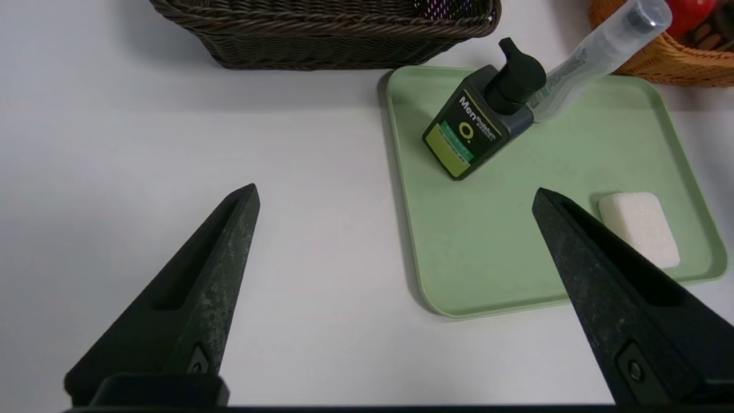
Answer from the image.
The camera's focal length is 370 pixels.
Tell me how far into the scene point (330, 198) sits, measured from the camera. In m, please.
0.347m

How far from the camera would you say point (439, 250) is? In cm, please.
35.3cm

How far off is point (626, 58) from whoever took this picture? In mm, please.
328mm

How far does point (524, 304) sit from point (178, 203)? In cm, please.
33.1cm

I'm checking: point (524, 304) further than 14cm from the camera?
yes

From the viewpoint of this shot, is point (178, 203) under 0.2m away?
no

